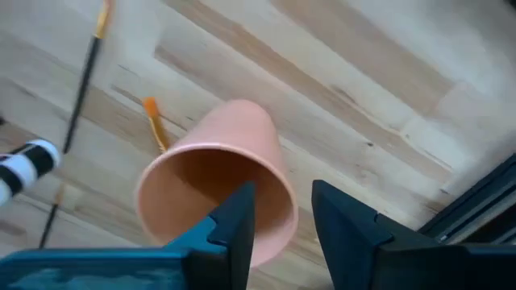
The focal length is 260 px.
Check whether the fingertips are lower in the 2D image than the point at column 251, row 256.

No

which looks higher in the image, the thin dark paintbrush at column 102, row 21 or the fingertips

The thin dark paintbrush at column 102, row 21

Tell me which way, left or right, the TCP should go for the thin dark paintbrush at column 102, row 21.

Left

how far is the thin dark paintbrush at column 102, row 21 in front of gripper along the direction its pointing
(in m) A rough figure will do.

0.13 meters

